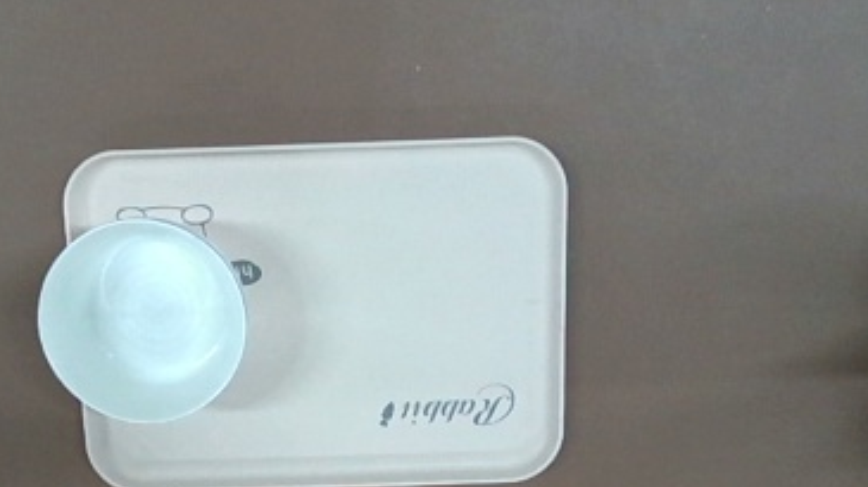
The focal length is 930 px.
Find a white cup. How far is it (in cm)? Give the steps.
Pixel: (141, 302)
Endpoints: (39, 320), (246, 320)
Span in the image = 246 - 39 = 207 px
Actual span ~ 11.8 cm
Depth = focal length * actual span / span in the image = 930 * 11.8 / 207 = 53.0 cm
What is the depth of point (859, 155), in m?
0.559
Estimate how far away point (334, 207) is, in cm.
56.8
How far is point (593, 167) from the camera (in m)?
0.562
